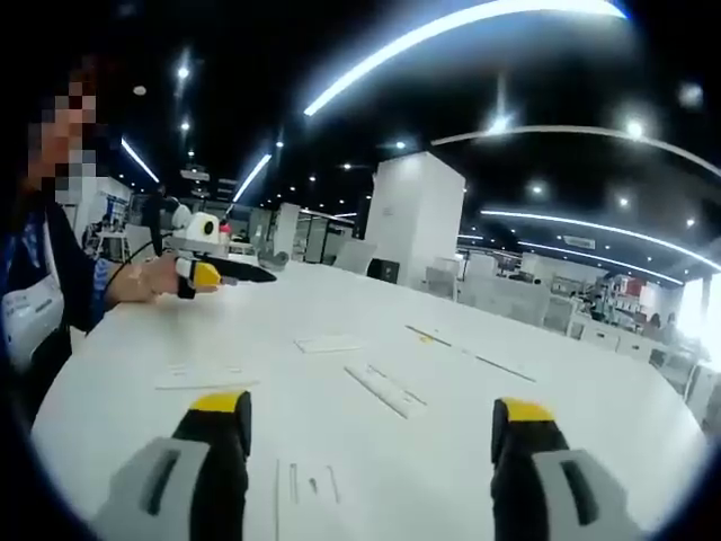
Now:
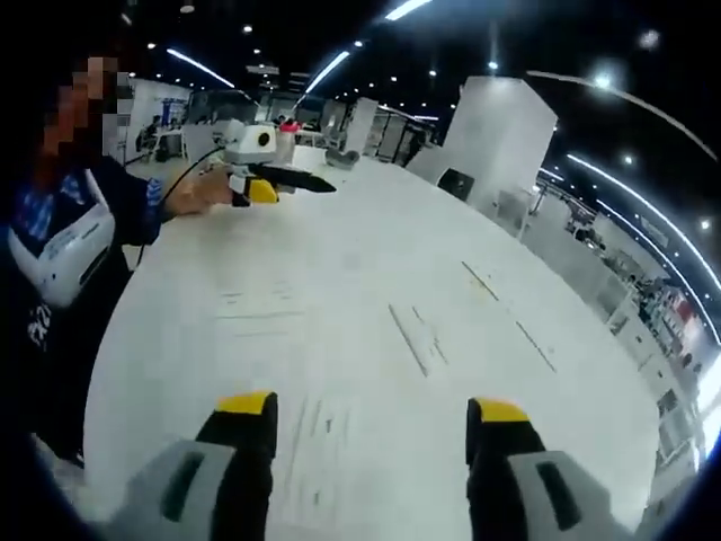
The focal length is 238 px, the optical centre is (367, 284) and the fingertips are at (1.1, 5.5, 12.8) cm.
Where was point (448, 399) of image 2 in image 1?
[439, 432]
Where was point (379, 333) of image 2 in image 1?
[342, 391]
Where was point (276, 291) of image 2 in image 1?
[226, 366]
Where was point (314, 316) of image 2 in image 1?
[269, 383]
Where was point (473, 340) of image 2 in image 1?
[441, 380]
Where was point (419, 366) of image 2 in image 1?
[396, 412]
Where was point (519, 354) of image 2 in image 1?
[492, 379]
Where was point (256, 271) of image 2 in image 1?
[203, 351]
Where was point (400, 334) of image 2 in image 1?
[366, 389]
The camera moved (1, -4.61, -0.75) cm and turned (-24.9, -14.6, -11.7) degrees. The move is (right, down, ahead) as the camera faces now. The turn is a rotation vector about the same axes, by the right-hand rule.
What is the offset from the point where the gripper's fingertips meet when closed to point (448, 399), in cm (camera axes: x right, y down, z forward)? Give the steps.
Same point in image 1: (439, 432)
Lens distortion: too large to triangulate
Depth by eye ≈ 19.3 cm
Right of the camera ≈ 7.5 cm
Down from the camera ≈ 10.7 cm
From the fingertips = (right, down, depth) − fingertips = (7.5, 10.7, 19.3) − (1.1, 5.5, 12.8) = (6.4, 5.2, 6.5) cm
Is that point where the fingertips would close? no
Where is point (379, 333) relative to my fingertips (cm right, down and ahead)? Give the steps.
Same point in image 1: (342, 391)
Lens distortion: too large to triangulate
Depth by eye ≈ 23.9 cm
Right of the camera = (x − centre x) × depth / focal length = (379 − 367) × 23.9 / 238 = 1.2 cm
Down from the camera = (y − centre y) × depth / focal length = (333 − 284) × 23.9 / 238 = 4.9 cm
From the fingertips = (right, down, depth) − fingertips = (1.2, 4.9, 23.9) − (1.1, 5.5, 12.8) = (0.1, -0.6, 11.1) cm
Is that point where the fingertips would close? no
